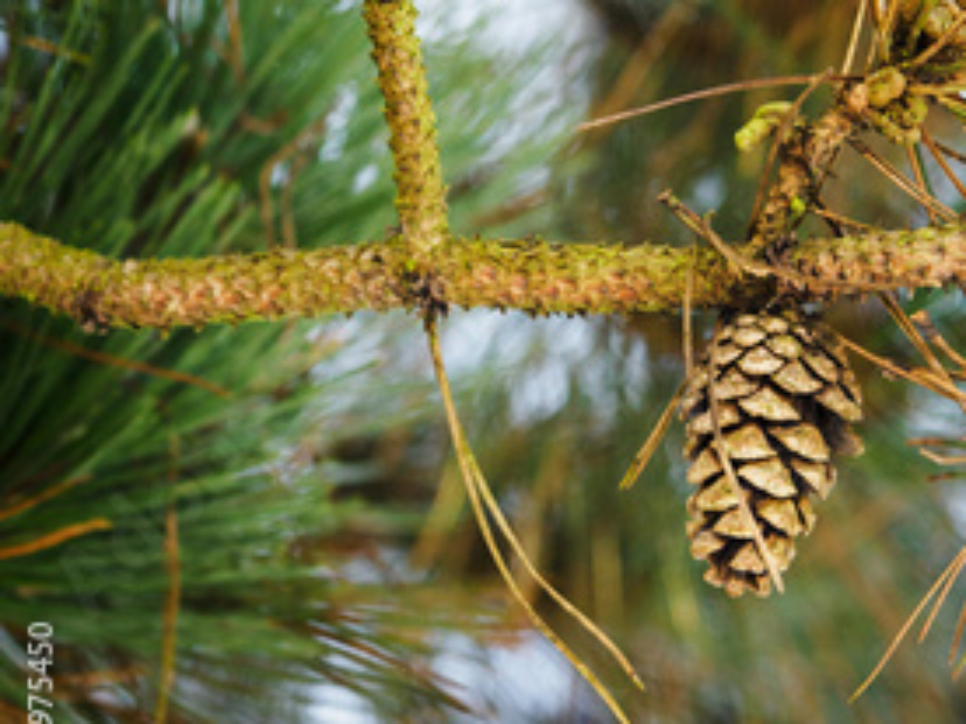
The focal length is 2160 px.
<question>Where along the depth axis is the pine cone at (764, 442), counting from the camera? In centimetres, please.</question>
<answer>42.7</answer>
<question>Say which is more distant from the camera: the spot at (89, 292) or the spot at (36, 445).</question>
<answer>spot at (36, 445)</answer>
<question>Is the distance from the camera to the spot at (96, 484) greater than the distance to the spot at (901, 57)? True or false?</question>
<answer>True</answer>
